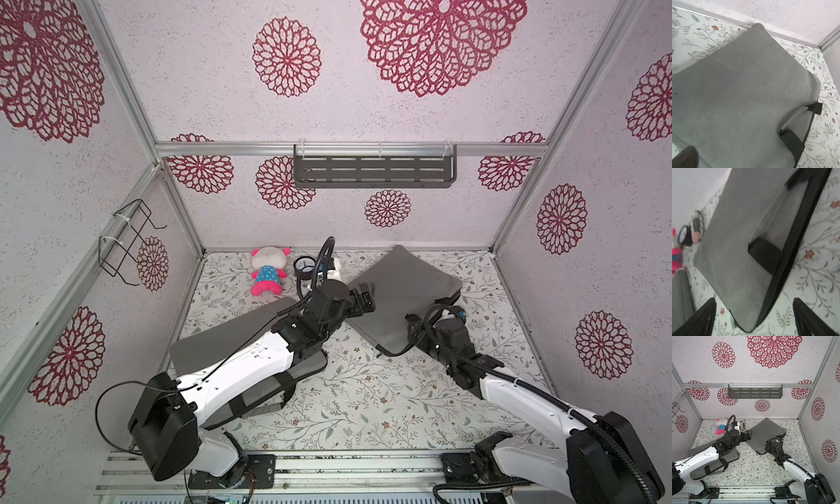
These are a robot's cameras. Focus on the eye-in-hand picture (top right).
### Estimate depth: the spot at pixel x=797, y=153. Measure in centimetres. No need to be exact.
Approximately 38 cm.

### Check whether the distance from the camera to the spot at pixel x=686, y=123 exceeds 50 cm.
no

### The spot at pixel x=748, y=110 and the spot at pixel x=825, y=52: how much farther off is the second one, in centimetres? No need to be exact.
About 39 cm further away.

